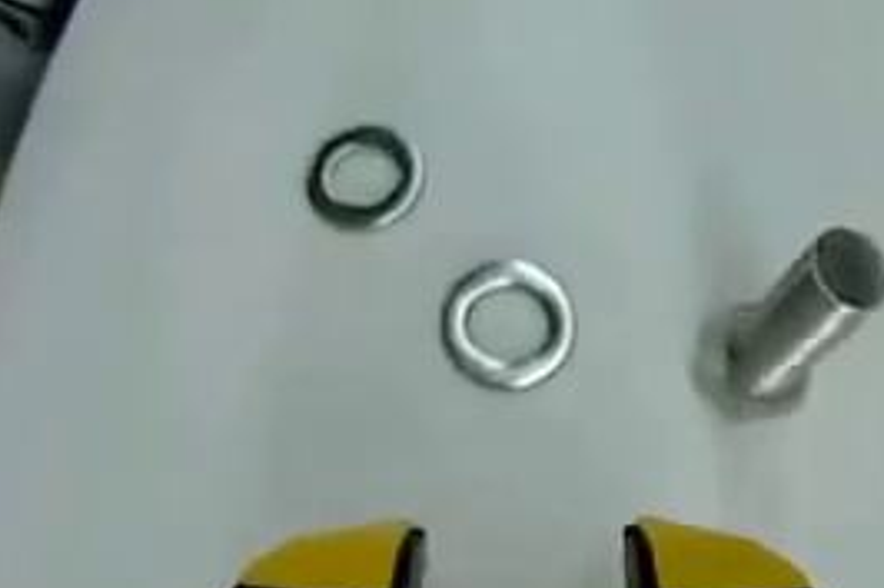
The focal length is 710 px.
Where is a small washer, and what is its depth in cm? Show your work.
Pixel: (496, 274)
Endpoints: (443, 325), (573, 325)
Apparent size = 573 - 443 = 130 px
Physical size ≈ 3.5 cm
Depth = focal length * physical size / apparent size = 710 * 3.5 / 130 = 19.1 cm
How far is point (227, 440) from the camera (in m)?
0.174
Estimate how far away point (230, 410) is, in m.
0.178
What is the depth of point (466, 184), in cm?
21.1
